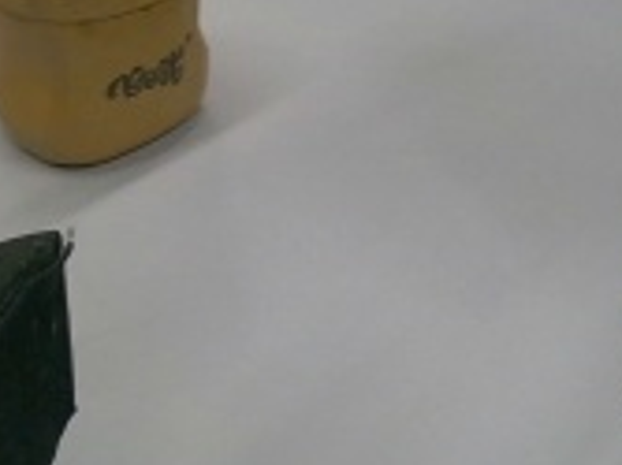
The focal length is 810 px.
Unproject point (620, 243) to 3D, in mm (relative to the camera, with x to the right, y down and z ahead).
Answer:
(107, 4, 286)

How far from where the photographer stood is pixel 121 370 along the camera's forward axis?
234mm

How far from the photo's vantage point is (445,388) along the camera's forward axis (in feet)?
0.777

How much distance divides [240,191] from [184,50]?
0.183 feet

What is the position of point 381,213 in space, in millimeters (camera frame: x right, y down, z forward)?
(25, -7, 290)

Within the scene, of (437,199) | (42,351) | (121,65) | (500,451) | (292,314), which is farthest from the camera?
(437,199)

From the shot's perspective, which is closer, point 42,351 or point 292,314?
point 42,351

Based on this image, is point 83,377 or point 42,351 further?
point 83,377

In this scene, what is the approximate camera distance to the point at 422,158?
0.315 meters

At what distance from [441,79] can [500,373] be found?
0.158m

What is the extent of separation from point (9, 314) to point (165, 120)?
0.763 feet

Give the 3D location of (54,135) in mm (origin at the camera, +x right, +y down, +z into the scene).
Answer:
(-91, -34, 283)

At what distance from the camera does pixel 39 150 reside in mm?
289

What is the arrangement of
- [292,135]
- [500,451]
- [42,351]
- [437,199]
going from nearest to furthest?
[42,351] < [500,451] < [437,199] < [292,135]

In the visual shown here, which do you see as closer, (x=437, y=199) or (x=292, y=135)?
(x=437, y=199)

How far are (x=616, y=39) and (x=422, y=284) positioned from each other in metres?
0.197

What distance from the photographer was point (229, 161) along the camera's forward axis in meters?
0.307

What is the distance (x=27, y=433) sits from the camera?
3.28 inches

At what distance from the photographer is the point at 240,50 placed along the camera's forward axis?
364mm

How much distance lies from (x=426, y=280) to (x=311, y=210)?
0.050 meters

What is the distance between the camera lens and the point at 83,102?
0.905 feet

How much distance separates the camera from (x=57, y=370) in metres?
0.091

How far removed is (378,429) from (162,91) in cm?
14.5
